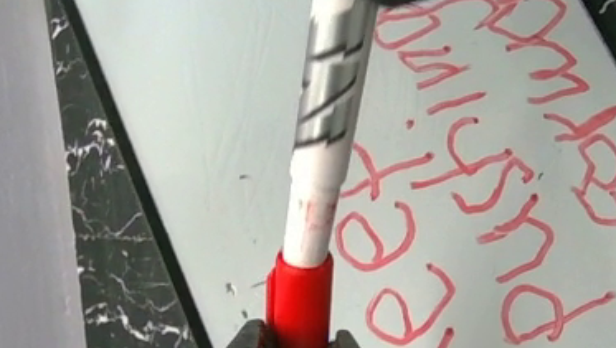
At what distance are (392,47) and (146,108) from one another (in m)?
0.102

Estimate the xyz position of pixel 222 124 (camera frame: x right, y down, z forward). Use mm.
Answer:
(-33, -18, 276)

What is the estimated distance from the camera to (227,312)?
25.1cm

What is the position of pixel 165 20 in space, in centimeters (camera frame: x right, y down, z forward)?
(-5.5, -5.9, 28.7)

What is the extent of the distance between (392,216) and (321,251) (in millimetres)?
148

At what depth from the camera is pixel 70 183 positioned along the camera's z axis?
2.276ft

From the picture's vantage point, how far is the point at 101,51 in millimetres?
279

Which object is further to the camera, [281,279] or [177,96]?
[177,96]

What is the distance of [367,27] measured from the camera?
0.110m

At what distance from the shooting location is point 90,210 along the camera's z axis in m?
0.670

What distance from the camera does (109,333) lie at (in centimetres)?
66.1

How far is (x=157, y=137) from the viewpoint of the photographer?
27.0 centimetres

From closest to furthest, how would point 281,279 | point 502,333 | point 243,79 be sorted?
point 281,279
point 502,333
point 243,79

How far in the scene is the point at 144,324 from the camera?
2.034 ft

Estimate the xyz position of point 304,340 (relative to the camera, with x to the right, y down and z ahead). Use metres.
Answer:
(-0.001, 0.031, 0.132)

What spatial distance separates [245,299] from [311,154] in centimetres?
14.6

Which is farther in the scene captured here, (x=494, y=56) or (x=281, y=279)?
(x=494, y=56)

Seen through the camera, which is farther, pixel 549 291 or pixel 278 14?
pixel 278 14

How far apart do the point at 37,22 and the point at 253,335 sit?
0.668 meters

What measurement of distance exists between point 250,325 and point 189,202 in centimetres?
13.6

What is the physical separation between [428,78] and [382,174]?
47mm

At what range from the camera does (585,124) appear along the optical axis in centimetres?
29.5

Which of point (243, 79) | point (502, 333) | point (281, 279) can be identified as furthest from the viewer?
point (243, 79)
